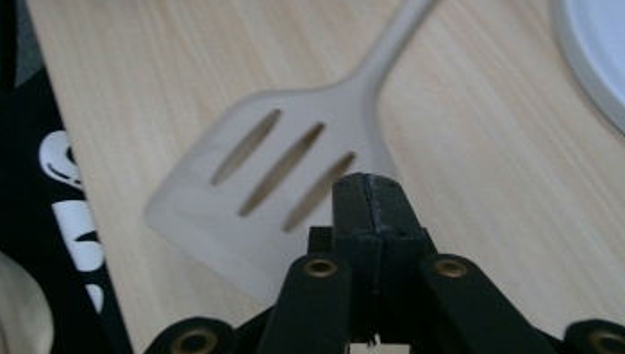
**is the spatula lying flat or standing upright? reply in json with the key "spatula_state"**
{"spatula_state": "lying flat"}

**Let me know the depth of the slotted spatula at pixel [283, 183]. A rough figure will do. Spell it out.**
one hundred ninety millimetres

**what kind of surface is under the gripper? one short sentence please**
it's a light surface with a wood grain look.

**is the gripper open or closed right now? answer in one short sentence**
the gripper is closed, with its fingertips together.

